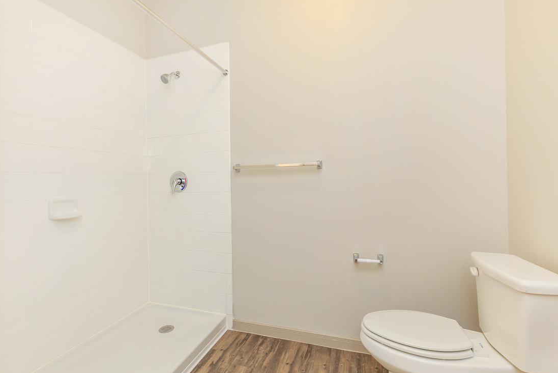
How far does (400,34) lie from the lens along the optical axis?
1.51m

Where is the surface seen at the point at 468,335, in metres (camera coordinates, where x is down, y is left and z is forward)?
(0.69, -0.88, 1.22)

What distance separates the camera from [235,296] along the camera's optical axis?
6.21ft

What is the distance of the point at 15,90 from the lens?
1.28 m

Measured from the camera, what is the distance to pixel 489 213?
1.42m

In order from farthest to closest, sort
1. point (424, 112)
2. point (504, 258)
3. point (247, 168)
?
point (247, 168) → point (424, 112) → point (504, 258)

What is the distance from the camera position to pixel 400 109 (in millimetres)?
1526

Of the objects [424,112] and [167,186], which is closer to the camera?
[424,112]

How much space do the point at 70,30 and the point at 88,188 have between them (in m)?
0.96

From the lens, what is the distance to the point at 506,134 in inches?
54.4

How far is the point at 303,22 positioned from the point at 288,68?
30 cm

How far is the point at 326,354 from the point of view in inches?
63.6

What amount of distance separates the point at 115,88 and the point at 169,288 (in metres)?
1.56

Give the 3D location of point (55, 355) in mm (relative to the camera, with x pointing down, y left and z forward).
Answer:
(953, 1263, 1469)

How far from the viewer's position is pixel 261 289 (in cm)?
183

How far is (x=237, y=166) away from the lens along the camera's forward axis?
180 centimetres

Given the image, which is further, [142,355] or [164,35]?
[164,35]

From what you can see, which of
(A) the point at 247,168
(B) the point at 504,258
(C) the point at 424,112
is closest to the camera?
(B) the point at 504,258

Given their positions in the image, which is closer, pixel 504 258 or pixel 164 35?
pixel 504 258

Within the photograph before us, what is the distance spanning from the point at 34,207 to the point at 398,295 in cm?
208

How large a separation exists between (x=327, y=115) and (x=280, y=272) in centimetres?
109

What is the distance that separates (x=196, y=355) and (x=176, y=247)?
2.53ft

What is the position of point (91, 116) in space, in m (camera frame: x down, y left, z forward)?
(-0.45, 1.22, 1.67)
